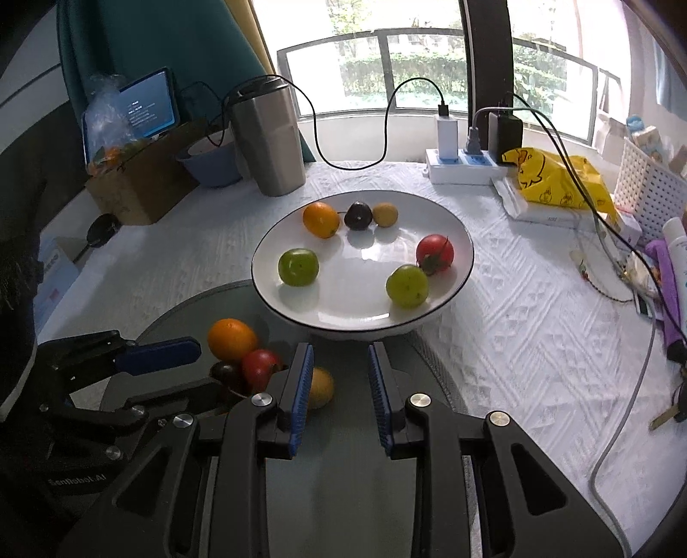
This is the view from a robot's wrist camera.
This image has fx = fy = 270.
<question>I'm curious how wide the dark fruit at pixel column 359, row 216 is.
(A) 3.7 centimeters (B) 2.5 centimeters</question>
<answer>B</answer>
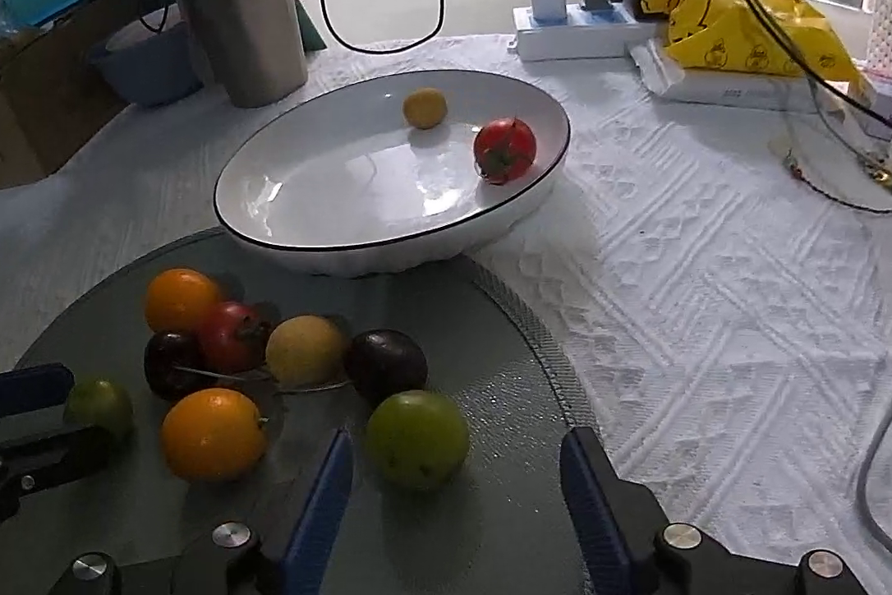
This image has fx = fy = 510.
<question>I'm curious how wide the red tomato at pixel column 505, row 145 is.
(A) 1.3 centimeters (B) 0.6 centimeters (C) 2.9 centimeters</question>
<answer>C</answer>
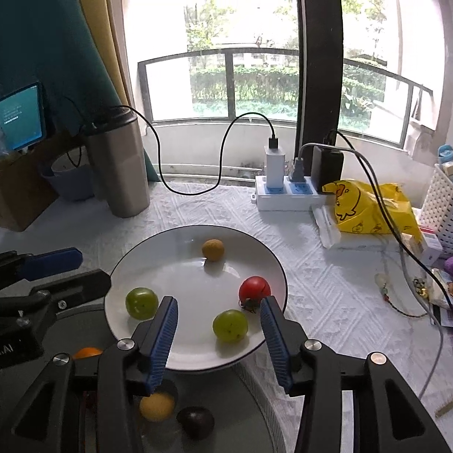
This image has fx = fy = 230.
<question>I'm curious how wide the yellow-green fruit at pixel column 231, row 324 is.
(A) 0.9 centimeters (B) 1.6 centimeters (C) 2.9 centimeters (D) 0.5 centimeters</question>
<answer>C</answer>
